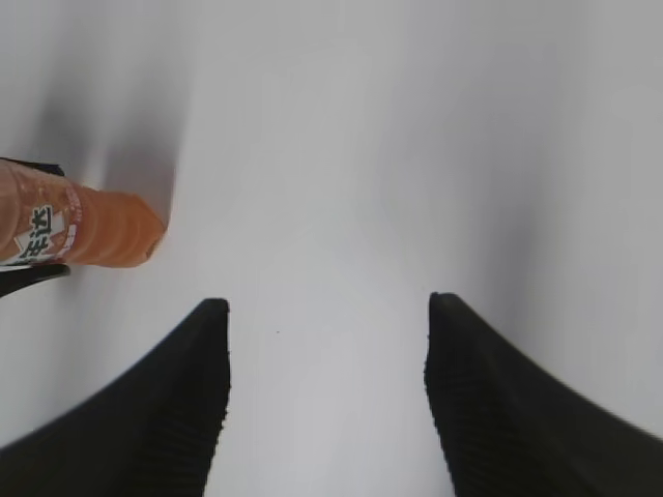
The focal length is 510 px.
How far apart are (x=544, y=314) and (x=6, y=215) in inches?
14.09

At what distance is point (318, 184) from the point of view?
415 mm

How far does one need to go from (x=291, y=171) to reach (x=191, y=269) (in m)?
0.117

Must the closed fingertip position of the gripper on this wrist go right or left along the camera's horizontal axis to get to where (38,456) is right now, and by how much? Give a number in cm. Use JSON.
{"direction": "left", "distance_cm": 3.5}

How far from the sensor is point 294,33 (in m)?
0.422

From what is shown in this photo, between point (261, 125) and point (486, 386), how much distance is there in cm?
36.9

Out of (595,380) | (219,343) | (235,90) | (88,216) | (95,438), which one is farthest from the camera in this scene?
(235,90)

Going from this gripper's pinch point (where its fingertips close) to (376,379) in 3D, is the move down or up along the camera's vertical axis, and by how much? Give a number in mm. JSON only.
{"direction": "down", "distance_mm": 93}

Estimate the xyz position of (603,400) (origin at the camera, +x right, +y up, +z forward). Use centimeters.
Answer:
(20.1, -12.7, 38.2)

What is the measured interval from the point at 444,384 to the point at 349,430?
32.5 cm

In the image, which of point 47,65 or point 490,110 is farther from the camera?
point 47,65

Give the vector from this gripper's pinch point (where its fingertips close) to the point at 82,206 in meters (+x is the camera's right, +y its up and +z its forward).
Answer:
(-0.157, 0.040, 0.200)

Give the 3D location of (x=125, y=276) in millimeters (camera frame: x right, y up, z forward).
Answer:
(-176, -40, 431)

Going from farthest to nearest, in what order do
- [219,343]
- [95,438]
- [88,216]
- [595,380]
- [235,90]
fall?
[235,90] > [595,380] > [88,216] > [219,343] > [95,438]

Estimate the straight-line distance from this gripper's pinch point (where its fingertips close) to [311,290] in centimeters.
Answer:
29.2

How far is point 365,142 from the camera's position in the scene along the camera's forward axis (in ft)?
1.349

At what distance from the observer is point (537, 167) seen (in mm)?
394

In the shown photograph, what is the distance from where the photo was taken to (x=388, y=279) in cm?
40.4

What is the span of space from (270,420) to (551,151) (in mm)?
306

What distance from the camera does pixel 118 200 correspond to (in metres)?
0.368

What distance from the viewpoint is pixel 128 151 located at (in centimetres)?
43.7

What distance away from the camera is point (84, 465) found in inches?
2.41

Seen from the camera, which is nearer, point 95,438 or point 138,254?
point 95,438

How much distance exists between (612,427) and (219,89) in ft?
1.344

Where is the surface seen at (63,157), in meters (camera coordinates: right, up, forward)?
(-0.234, 0.062, 0.444)

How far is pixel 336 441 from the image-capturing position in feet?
1.327

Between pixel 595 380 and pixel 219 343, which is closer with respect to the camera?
pixel 219 343
